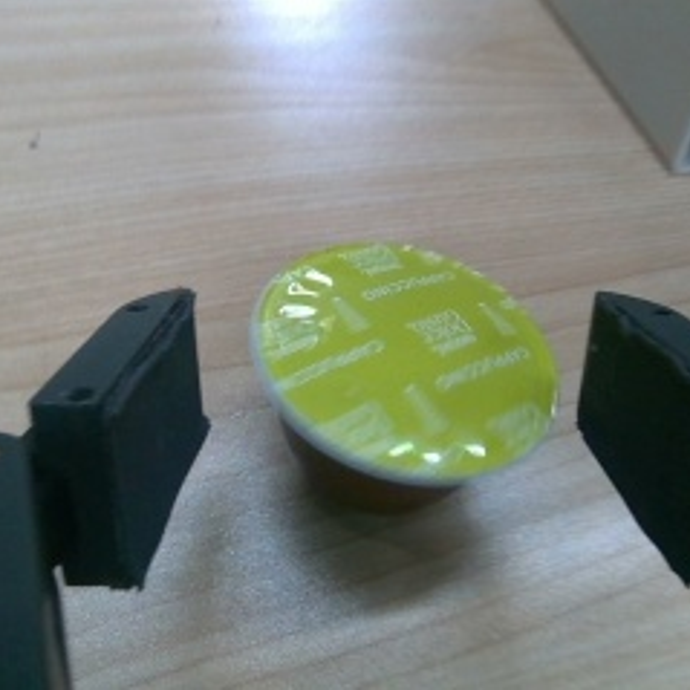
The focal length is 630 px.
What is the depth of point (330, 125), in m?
0.189
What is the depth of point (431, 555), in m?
0.123
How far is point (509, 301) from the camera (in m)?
0.102
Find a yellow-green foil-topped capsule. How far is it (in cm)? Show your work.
Location: (405, 356)
Opposite edges: (284, 412), (523, 311)
Apparent span = √((523 − 284)² + (412 − 311)²) = 259 px
Physical span ≈ 4.1 cm
Depth = focal length × physical span ÷ apparent span = 630 × 4.1 ÷ 259 = 10.0 cm
